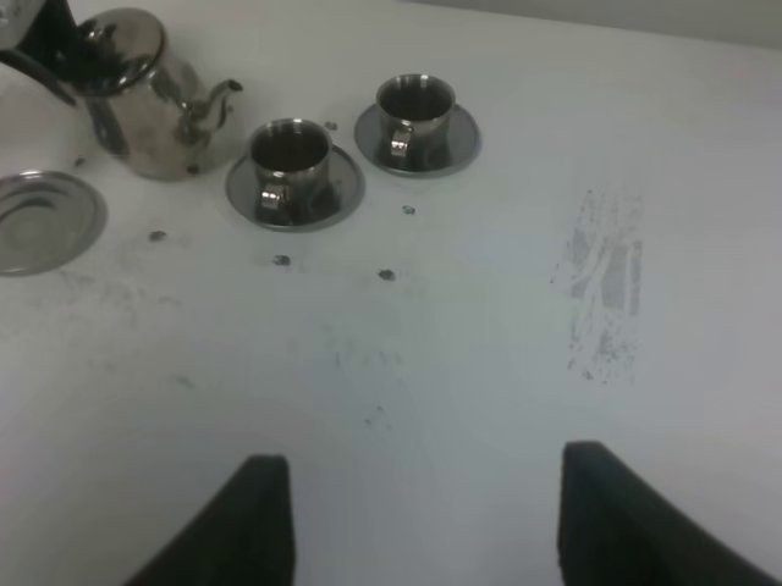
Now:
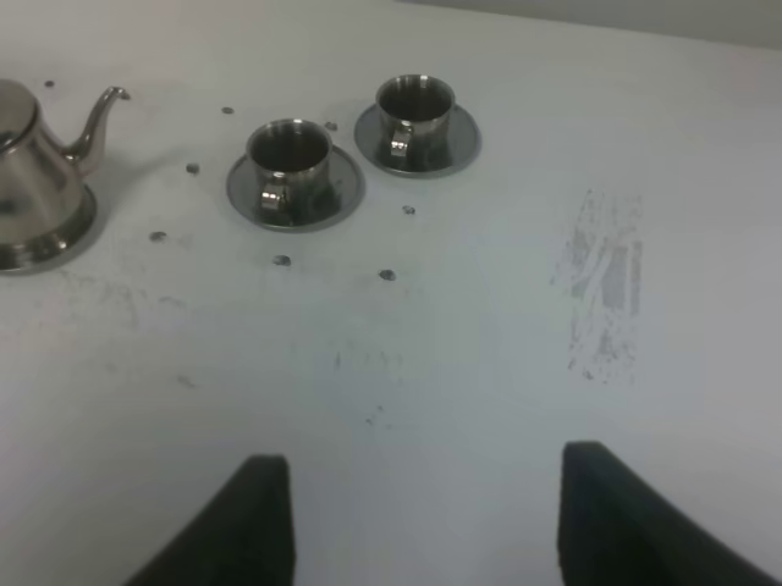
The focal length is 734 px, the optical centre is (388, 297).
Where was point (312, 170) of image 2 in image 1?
[311, 169]
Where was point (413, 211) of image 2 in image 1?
[413, 211]
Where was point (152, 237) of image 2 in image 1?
[151, 237]
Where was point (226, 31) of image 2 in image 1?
[227, 30]
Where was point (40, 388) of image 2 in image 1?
[39, 388]
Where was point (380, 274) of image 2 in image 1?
[380, 274]
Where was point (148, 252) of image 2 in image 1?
[147, 251]
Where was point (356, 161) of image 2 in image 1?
[355, 161]
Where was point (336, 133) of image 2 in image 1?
[336, 133]
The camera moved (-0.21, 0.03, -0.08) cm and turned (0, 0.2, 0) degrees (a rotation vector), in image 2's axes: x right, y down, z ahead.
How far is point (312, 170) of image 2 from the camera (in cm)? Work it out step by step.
Same point in image 1: (311, 169)
Lens distortion: small
With the camera's turn undone = (311, 169) rotated by (0, -0.2, 0) degrees = (308, 169)
Disparity in x = 308 - 312 = -4 px, too small to triangulate
Depth ≈ 48.3 cm
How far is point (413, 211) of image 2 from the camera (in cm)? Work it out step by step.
Same point in image 1: (413, 211)
Lens distortion: small
With the camera's turn undone = (413, 211) rotated by (0, -0.2, 0) degrees = (410, 211)
Disparity in x = 410 - 413 = -3 px, too small to triangulate
Depth ≈ 51.4 cm
